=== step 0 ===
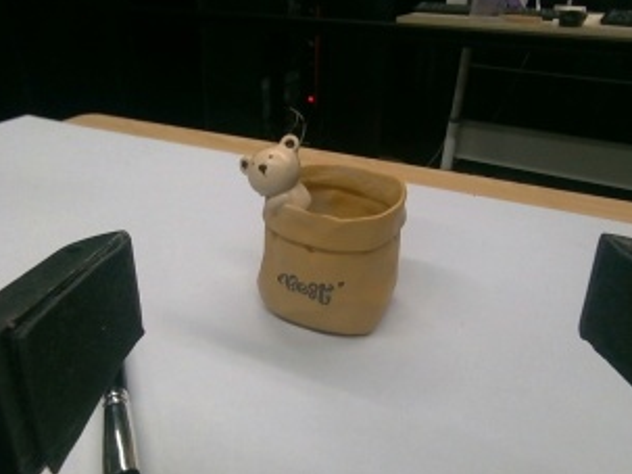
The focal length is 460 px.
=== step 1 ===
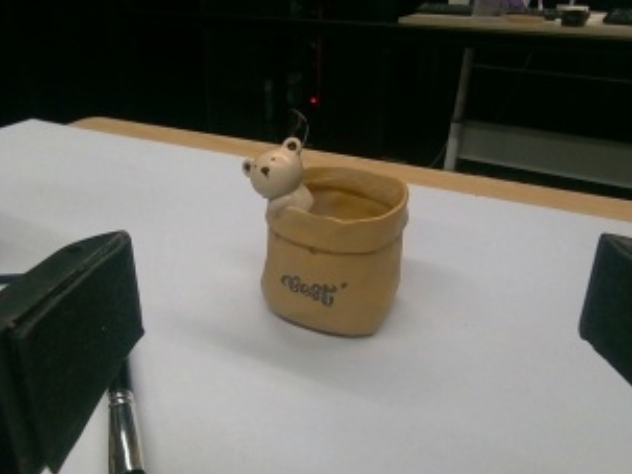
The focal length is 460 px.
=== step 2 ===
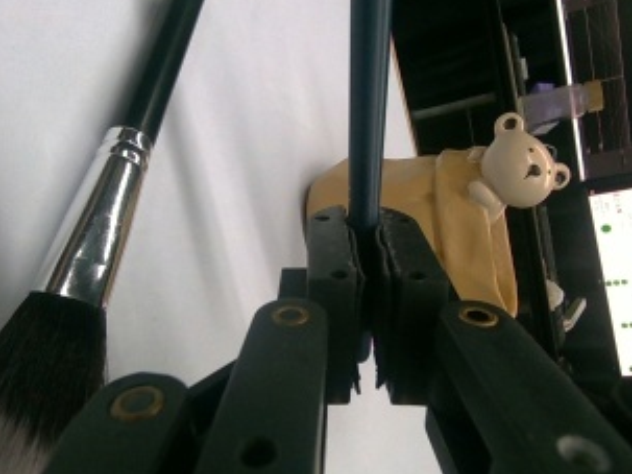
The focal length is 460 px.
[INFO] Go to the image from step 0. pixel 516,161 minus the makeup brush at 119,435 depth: 55.0 inches
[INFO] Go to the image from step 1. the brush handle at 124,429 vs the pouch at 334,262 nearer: the brush handle
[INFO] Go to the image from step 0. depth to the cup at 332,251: 8.9 inches
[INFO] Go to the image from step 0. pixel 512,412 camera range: 8.4 inches
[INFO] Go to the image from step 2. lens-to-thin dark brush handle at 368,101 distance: 2.9 inches
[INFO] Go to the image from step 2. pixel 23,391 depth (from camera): 3.2 inches
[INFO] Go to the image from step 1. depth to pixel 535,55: 56.7 inches
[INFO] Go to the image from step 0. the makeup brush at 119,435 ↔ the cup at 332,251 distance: 4.9 inches
